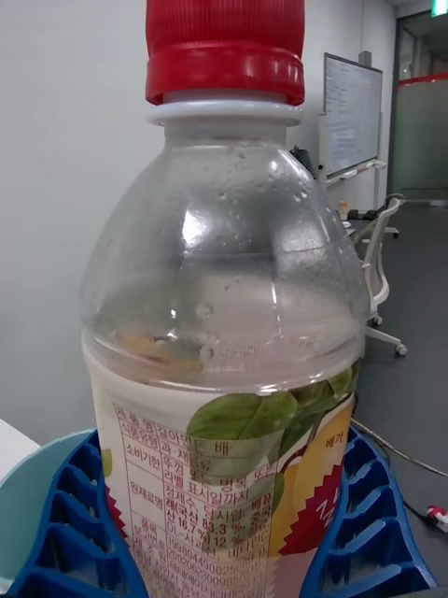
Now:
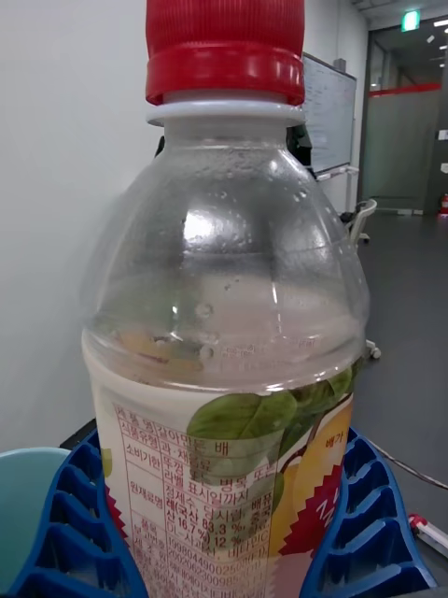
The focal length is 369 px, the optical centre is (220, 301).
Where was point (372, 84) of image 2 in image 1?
[403, 72]
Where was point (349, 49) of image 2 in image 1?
[375, 41]
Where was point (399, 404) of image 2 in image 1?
[424, 400]
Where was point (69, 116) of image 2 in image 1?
[104, 136]
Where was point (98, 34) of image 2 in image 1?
[128, 59]
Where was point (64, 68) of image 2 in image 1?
[99, 94]
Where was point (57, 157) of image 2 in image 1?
[94, 175]
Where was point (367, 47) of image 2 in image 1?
[395, 35]
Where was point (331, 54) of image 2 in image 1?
[357, 48]
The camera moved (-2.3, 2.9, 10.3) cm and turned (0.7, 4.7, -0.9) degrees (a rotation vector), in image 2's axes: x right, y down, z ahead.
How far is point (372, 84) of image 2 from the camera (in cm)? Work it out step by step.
In image 1: (403, 72)
Lens distortion: too large to triangulate
Depth by eye ≈ 554.1 cm
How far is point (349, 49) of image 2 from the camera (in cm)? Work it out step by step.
In image 1: (375, 41)
Lens distortion: too large to triangulate
Depth by eye ≈ 457.9 cm
